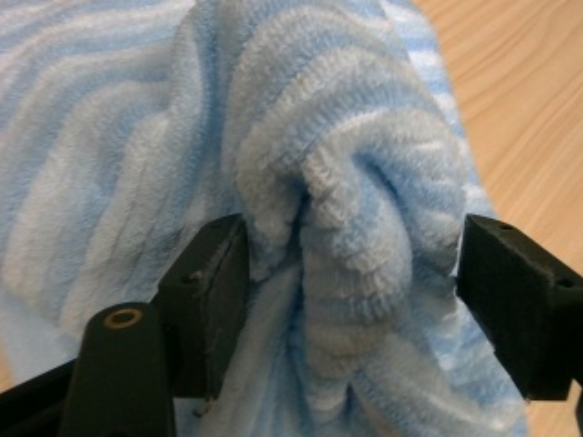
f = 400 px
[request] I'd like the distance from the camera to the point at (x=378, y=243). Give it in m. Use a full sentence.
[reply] The camera is separated from the point at (x=378, y=243) by 0.079 m.
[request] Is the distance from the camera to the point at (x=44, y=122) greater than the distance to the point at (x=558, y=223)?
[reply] no
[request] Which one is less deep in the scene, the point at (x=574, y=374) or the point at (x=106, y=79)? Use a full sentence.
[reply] Of the two, the point at (x=574, y=374) and the point at (x=106, y=79), the one nearest the camera is the point at (x=574, y=374).
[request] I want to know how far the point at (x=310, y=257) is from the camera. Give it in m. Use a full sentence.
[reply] The point at (x=310, y=257) sits 0.087 m from the camera.
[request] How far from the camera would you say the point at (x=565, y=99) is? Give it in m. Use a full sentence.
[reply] The camera sees the point at (x=565, y=99) at a depth of 0.221 m.
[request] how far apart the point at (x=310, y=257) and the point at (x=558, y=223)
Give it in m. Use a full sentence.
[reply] The 3D distance between the point at (x=310, y=257) and the point at (x=558, y=223) comes to 0.171 m.
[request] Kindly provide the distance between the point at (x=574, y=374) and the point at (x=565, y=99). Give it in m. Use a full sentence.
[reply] The point at (x=574, y=374) and the point at (x=565, y=99) are 0.213 m apart.
